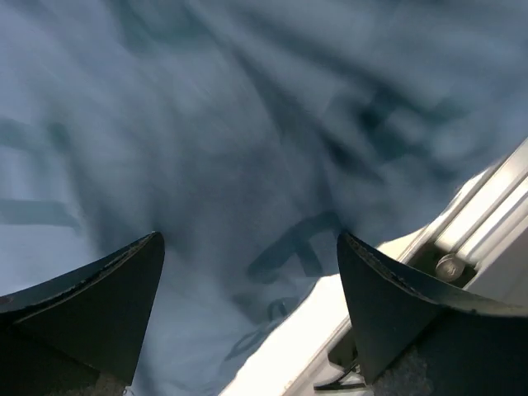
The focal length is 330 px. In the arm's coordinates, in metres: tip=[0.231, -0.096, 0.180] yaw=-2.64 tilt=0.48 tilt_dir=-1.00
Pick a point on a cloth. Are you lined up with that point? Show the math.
Cloth: pixel (241, 128)
Spot straight below the gripper: (252, 234)
Offset right in the picture ~ -0.004 m
Offset up in the picture ~ 0.050 m
Picture right, in the arm's axes = (cos(yaw), sin(yaw)) = (cos(-2.64), sin(-2.64)) = (-0.877, -0.481)
Picture up, in the arm's axes = (-sin(yaw), cos(yaw)) = (0.481, -0.877)
Move = offset right * picture right + offset up * picture up = -0.004 * (-0.877, -0.481) + 0.050 * (0.481, -0.877) = (0.028, -0.042) m
Target = tip + move = (0.231, -0.096) + (0.028, -0.042) = (0.259, -0.138) m
Length of the move = sqrt(0.028**2 + (-0.042)**2) = 0.050 m
Lined up (within 0.02 m)? 0.050 >= 0.02, so no
